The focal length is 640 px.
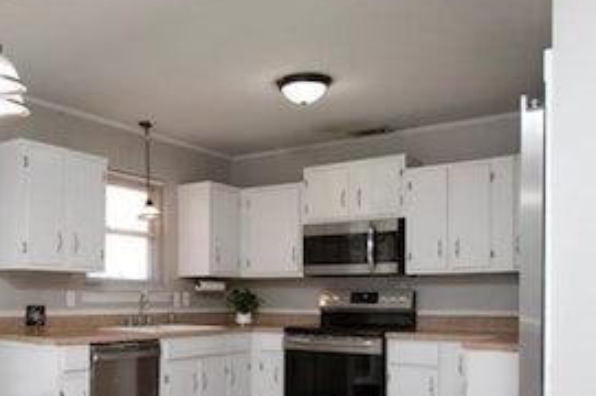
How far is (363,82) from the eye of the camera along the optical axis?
4.50m

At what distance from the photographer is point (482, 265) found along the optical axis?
16.5ft

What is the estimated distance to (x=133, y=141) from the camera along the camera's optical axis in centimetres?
541

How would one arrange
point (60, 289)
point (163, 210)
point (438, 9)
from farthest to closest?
point (163, 210), point (60, 289), point (438, 9)

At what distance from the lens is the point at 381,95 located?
4.82 metres

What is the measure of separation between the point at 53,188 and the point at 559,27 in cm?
313

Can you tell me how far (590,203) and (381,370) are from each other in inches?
112

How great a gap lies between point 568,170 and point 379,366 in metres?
2.85

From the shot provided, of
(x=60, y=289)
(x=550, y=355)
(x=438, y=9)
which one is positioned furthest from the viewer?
(x=60, y=289)

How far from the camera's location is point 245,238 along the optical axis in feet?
19.8

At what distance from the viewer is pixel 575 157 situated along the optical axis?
2.25m

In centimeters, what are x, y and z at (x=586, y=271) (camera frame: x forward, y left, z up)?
(218, -89, -25)

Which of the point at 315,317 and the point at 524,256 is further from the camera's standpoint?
the point at 315,317

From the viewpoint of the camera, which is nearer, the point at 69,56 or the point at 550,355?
the point at 550,355

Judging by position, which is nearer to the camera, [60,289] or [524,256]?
[524,256]

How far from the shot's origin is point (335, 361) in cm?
490

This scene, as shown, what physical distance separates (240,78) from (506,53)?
1.57 meters

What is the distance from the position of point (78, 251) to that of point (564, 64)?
10.7ft

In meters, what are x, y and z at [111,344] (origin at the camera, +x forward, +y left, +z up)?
(3.94, 1.22, -0.96)

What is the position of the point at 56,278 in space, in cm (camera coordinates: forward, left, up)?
(450, 181, -59)

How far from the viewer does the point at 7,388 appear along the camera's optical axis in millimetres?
3796

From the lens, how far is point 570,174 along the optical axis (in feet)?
7.36

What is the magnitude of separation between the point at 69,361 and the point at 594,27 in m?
3.08
